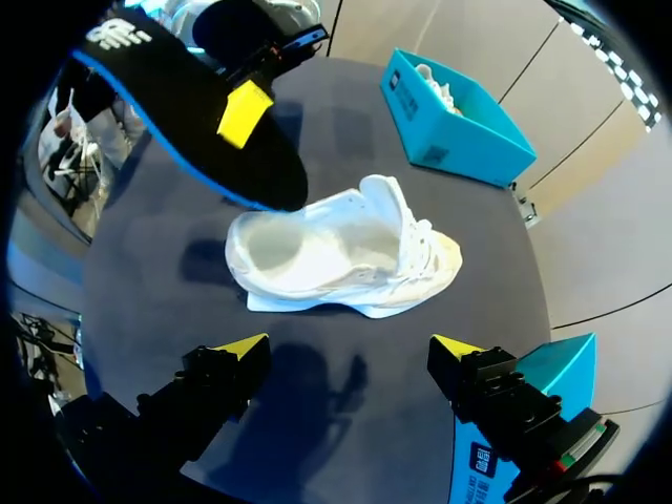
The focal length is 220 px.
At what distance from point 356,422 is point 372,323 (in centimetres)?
13.4

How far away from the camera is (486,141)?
32.1 centimetres

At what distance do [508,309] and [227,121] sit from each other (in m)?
0.48

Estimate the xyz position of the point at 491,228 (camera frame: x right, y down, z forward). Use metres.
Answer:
(0.295, -0.063, 0.394)

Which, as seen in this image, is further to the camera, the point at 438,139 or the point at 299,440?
the point at 438,139

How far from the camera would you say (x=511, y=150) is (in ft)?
1.09

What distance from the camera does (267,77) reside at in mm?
108

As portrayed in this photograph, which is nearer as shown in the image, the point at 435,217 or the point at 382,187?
the point at 382,187

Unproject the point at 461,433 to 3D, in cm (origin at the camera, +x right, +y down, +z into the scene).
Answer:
(16.2, 25.6, 21.7)

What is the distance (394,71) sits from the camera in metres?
0.41

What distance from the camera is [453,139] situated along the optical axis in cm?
32.7

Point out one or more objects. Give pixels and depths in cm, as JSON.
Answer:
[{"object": "insole", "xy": [189, 116], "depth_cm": 7.4}, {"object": "shoe", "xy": [347, 257], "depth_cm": 25.1}]

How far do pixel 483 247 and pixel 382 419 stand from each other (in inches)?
13.44

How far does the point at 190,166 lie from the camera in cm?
7.8

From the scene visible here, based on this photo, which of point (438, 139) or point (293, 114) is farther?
point (293, 114)

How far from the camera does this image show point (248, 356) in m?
0.08

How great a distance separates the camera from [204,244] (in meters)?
0.26

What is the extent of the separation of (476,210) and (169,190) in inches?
22.86
